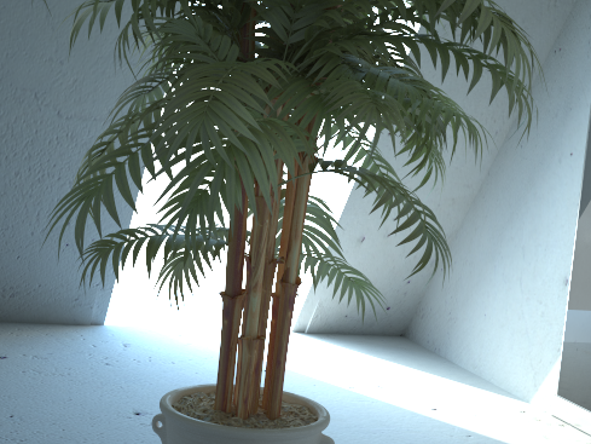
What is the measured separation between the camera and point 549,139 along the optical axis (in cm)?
313

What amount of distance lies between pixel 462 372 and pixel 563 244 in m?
0.65

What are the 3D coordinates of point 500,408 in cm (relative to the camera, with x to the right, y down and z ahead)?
(58, 53, 305)

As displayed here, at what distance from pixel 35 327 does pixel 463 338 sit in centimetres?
139

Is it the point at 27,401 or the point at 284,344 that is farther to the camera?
the point at 27,401

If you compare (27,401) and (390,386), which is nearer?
(27,401)

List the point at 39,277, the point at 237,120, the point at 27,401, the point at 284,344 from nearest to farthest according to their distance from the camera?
the point at 237,120
the point at 284,344
the point at 27,401
the point at 39,277

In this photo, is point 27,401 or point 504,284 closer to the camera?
point 27,401

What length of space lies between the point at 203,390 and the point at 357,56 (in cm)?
70

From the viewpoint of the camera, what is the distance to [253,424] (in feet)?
5.72

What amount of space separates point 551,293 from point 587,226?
25 centimetres

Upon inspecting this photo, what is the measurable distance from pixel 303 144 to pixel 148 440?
119cm

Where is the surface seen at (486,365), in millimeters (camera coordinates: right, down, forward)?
(605, 454, 3396)

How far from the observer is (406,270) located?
373 cm

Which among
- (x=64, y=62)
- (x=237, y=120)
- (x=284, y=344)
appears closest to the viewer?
(x=237, y=120)

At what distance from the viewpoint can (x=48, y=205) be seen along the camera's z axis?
10.5 feet

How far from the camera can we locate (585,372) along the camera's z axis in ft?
9.49

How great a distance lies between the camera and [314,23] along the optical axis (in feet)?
5.08

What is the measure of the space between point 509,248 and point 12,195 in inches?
59.1

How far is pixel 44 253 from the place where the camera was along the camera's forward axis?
3.33 metres

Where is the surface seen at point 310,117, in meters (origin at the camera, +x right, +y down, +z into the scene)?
(0.02, -0.15, 1.56)

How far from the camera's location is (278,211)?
177 centimetres

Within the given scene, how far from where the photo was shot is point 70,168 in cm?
312
